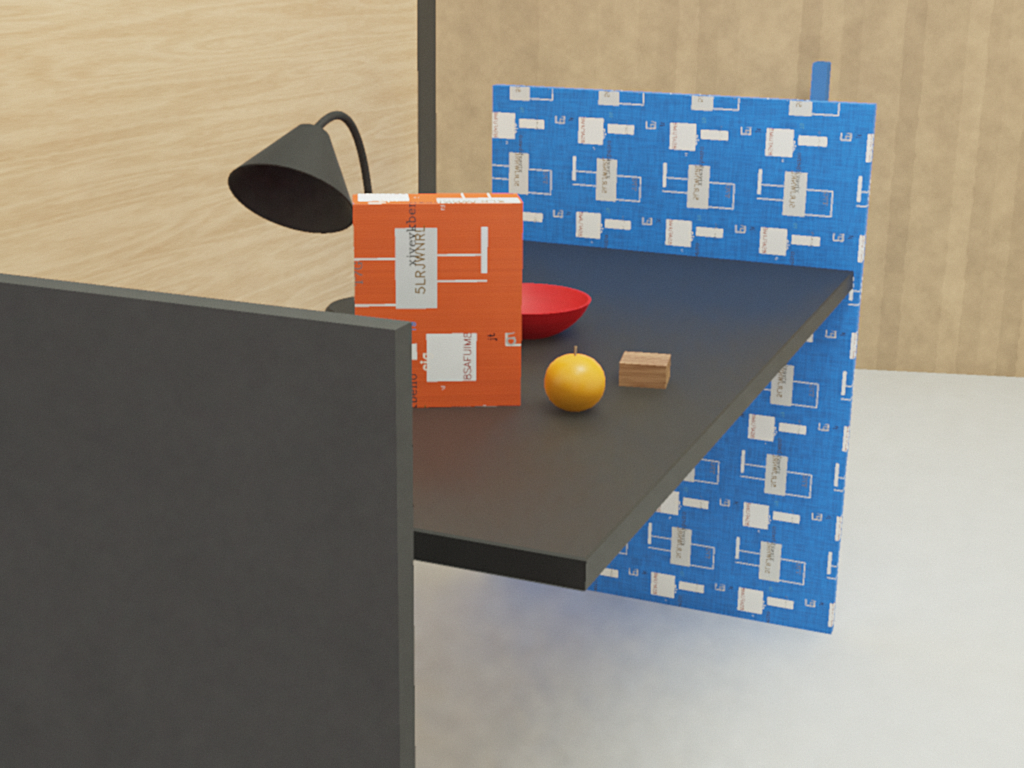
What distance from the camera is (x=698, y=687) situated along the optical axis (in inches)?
88.17

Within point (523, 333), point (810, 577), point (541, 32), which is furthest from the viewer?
point (541, 32)

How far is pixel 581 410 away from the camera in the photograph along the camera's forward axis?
154.7 cm

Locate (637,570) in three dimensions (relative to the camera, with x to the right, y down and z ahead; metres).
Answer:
(0.215, 0.320, 2.523)

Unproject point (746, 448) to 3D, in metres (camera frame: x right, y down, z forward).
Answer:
(0.380, 0.105, 2.387)

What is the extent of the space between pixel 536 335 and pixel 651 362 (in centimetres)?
21.6

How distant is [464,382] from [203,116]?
23.78 inches

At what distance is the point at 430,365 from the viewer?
154.8cm

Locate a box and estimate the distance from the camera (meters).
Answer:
(447, 289), 1.527 meters

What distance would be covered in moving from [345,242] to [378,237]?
0.811 meters

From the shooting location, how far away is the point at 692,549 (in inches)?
97.33

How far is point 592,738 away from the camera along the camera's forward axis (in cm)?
209.3

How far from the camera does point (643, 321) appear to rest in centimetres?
192.8

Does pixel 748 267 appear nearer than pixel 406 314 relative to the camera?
No

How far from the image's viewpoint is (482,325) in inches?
60.71

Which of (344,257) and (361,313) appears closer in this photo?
(361,313)

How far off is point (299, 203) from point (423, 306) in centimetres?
28.5

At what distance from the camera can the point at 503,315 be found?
1541 mm
